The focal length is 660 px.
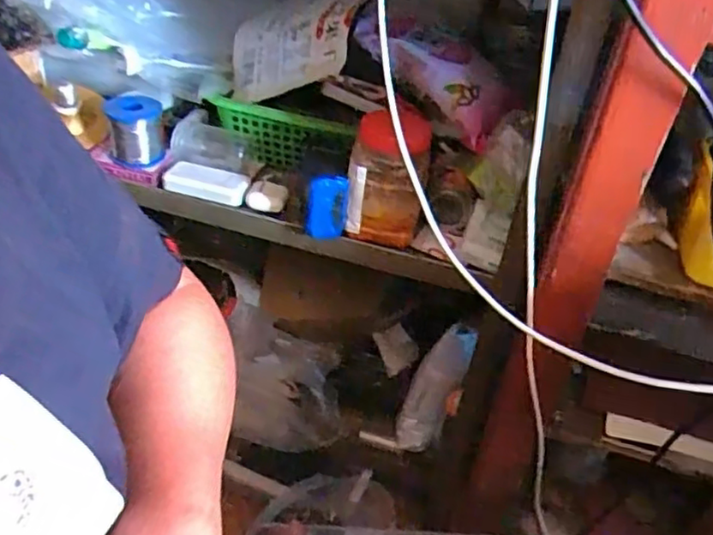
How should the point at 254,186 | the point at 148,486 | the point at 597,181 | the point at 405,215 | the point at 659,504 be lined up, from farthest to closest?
1. the point at 659,504
2. the point at 254,186
3. the point at 405,215
4. the point at 597,181
5. the point at 148,486

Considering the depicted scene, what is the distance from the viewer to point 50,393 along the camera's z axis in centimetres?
25.3

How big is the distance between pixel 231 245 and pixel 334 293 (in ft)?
0.54

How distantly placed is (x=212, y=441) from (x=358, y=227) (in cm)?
37.0

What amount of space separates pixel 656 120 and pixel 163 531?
382mm

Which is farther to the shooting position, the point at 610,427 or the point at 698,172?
the point at 610,427

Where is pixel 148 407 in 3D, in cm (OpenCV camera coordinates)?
(-11.3, 7.6, 35.6)

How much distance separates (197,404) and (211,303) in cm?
8.7

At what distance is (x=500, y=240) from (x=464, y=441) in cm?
32.0

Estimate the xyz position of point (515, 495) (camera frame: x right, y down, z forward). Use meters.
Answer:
(0.203, 0.291, 0.841)

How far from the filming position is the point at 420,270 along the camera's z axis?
695 millimetres

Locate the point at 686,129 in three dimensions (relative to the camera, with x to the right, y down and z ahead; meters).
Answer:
(0.297, -0.124, 0.592)

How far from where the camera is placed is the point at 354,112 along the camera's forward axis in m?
0.77

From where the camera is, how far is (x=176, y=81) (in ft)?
2.51

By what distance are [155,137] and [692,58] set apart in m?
0.57

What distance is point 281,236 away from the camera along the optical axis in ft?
2.38

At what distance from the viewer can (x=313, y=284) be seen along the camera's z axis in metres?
0.93

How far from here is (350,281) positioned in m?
0.92

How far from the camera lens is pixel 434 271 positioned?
69.2cm

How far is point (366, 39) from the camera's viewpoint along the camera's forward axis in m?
0.74

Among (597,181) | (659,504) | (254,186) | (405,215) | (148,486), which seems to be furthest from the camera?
(659,504)

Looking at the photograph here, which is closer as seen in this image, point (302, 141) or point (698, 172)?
point (698, 172)
